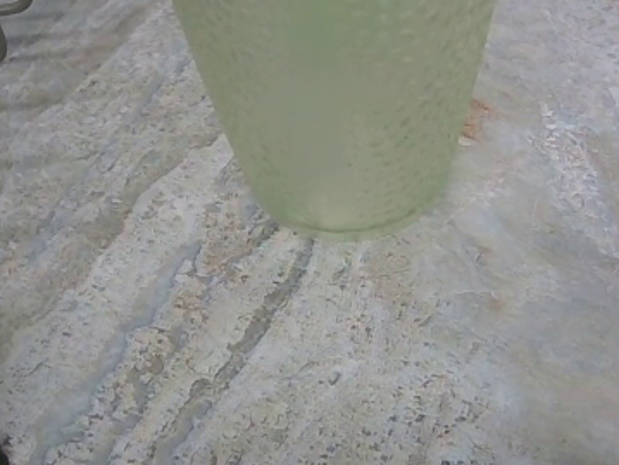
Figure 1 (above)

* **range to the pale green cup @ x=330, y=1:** 0.12 m
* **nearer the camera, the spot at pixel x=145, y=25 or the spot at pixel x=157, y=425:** the spot at pixel x=157, y=425
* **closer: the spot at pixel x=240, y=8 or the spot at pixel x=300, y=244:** the spot at pixel x=240, y=8
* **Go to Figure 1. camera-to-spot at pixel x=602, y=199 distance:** 0.18 m
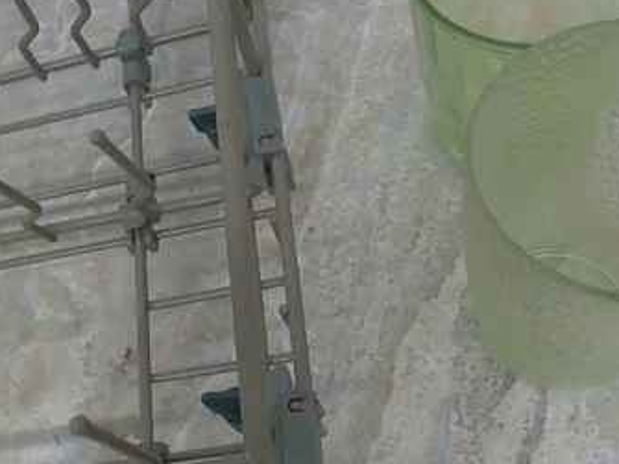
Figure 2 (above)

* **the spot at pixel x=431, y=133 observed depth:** 0.33 m
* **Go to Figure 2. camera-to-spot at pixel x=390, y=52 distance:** 0.35 m
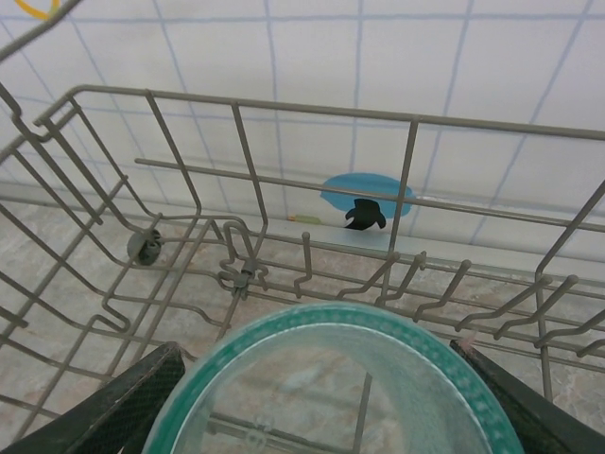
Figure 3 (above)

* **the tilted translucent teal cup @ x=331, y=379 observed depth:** 0.28 m
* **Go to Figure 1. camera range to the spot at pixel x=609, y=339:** 0.15 m
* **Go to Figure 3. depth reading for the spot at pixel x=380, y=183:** 0.34 m
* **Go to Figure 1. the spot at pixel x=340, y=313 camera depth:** 0.16 m
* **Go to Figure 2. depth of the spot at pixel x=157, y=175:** 0.33 m
